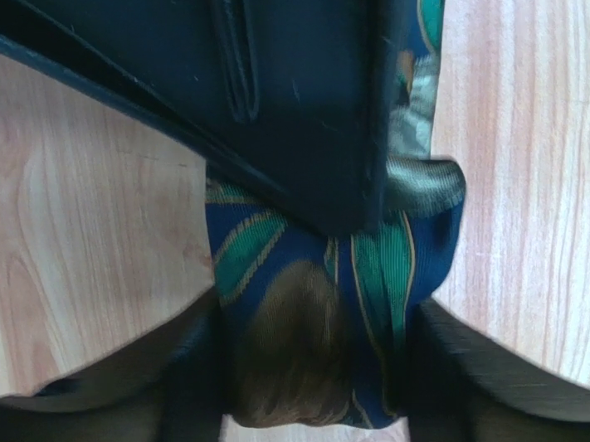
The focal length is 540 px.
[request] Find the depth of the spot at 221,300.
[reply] It's 4.6 in away.
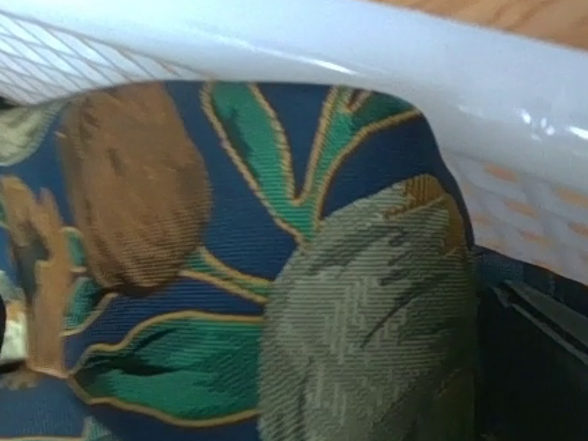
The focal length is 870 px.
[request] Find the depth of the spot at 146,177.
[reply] It's 5.3 in away.
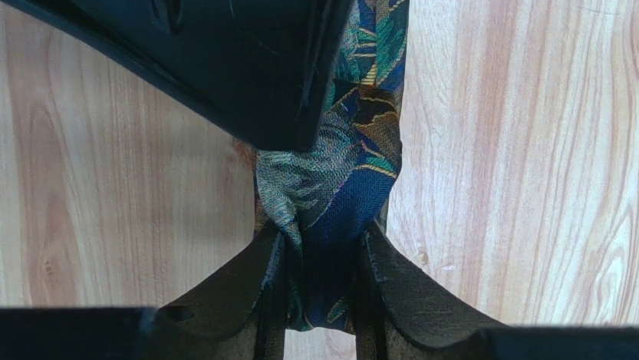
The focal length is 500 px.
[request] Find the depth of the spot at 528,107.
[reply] It's 6.3 in away.
